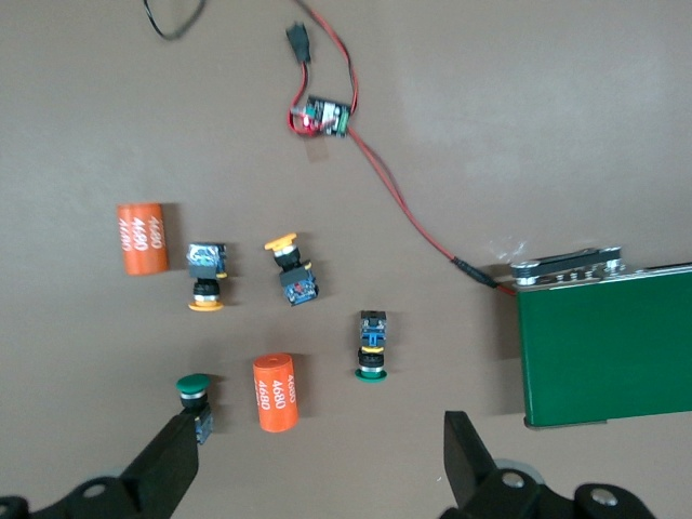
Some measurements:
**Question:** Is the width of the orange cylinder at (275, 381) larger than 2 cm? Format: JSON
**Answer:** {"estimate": true}

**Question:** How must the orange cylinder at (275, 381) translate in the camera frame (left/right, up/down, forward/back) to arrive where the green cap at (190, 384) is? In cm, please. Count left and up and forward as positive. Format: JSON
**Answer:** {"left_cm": 10.6, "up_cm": -1.1, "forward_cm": 2.5}

